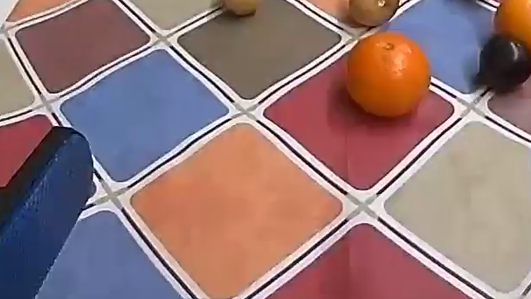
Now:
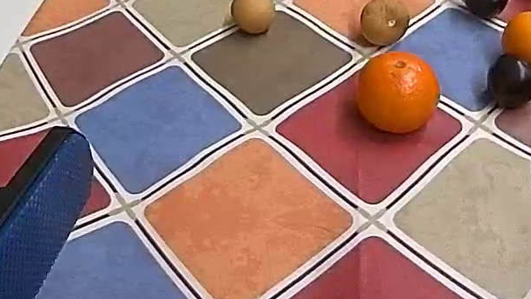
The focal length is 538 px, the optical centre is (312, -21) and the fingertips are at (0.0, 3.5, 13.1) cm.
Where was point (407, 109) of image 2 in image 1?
[397, 92]
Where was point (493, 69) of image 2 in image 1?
[485, 50]
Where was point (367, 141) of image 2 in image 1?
[356, 125]
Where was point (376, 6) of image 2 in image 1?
out of view
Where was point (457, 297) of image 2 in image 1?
[449, 286]
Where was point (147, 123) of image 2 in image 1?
[132, 109]
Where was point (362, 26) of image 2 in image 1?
[351, 7]
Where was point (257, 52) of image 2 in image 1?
[244, 34]
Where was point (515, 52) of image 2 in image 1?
[508, 32]
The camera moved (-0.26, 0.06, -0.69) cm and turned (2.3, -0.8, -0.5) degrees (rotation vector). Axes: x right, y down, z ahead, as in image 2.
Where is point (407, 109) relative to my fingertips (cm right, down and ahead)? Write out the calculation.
In image 1: (397, 92)
Lens distortion: small
Corrected for the turn = (397, 92) rotated by (-2.3, 0.8, 0.5) degrees = (404, 116)
Shift in y = 116 − 109 = 7 px, too small to triangulate
Depth ≈ 23.5 cm
Right of the camera = (x − centre x) × depth ÷ focal length = (407 − 312) × 23.5 ÷ 538 = 4.1 cm
Down from the camera = (y − centre y) × depth ÷ focal length = (109 − (-21)) × 23.5 ÷ 538 = 5.7 cm
Offset = (right, down, depth) − fingertips = (4.1, 5.7, 23.5) − (0.0, 3.5, 13.1) = (4.1, 2.2, 10.4) cm
If I closed now, would that point be between the fingertips? no
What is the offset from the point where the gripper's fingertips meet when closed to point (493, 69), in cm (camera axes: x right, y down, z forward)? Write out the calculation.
In image 1: (485, 50)
Lens distortion: small
Corrected for the turn = (485, 50) rotated by (-2.3, 0.8, 0.5) degrees = (494, 74)
Shift in y = 74 − 69 = 5 px, too small to triangulate
Depth ≈ 25.9 cm
Right of the camera ≈ 9.1 cm
Down from the camera ≈ 4.5 cm
Offset = (right, down, depth) − fingertips = (9.1, 4.5, 25.9) − (0.0, 3.5, 13.1) = (9.1, 1.0, 12.8) cm
If I closed now, would that point be between the fingertips? no
